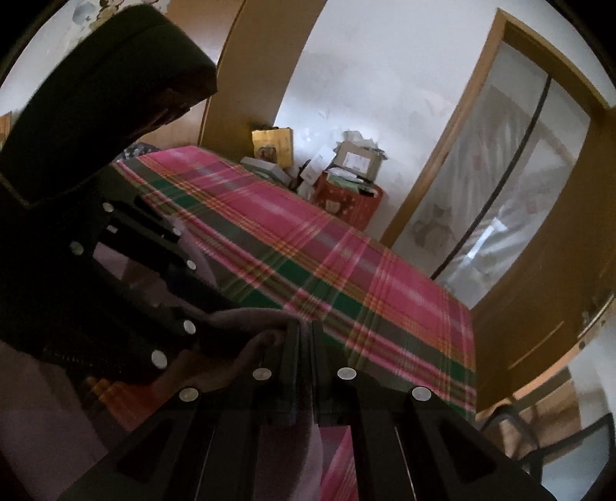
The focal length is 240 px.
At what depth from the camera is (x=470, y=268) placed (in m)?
1.356

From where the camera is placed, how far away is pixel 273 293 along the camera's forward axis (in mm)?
266

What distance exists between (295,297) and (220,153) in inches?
47.07

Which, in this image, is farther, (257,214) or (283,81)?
(283,81)

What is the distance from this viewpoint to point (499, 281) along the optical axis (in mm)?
1224

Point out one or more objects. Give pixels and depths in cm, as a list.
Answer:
- boxes (356, 160): 107.7 cm

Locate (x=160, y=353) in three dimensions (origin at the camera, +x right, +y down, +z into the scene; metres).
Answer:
(-0.058, 0.035, 0.077)

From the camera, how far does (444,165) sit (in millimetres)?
1178

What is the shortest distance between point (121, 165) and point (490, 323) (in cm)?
163.6

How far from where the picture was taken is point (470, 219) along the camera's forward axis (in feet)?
4.041

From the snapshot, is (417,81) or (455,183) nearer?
(417,81)

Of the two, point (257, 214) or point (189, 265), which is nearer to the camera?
point (189, 265)

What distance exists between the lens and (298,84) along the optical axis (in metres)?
1.152

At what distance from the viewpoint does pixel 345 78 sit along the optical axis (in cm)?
101.0

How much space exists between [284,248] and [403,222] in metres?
1.087

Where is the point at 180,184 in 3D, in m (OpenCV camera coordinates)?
(-0.228, -0.145, 0.367)

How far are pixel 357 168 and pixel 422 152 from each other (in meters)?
0.357

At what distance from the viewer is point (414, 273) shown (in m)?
0.416
